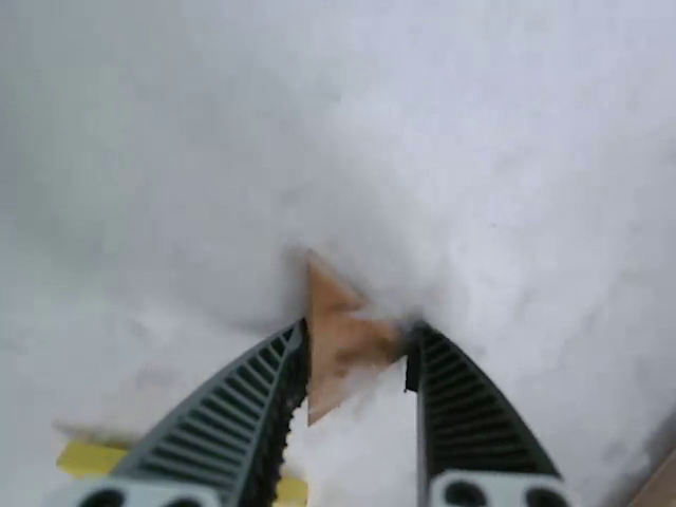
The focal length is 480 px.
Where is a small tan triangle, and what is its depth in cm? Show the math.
Position in the image: (336, 317)
Edges: (310, 338), (403, 336)
Apparent size = √((403 − 310)² + (338 − 336)²) = 93 px
Real size ≈ 2.3 cm
Depth = focal length × real size ÷ apparent size = 480 × 2.3 ÷ 93 = 11.9 cm
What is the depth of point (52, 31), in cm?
8.9
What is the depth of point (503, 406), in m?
0.094
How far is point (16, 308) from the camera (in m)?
0.115
